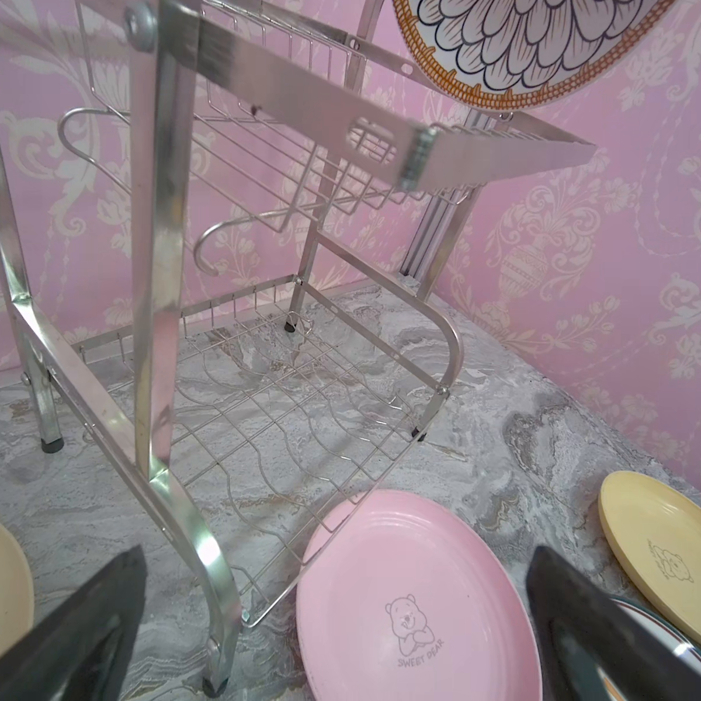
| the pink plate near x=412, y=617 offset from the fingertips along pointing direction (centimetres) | 14 |
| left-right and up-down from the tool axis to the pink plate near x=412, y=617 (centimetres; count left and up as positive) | [-7, -26] |
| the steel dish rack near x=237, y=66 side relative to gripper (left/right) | left |
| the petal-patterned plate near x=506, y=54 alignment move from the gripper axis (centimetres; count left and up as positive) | [-13, 14] |
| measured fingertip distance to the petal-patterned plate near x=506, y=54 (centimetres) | 34 |
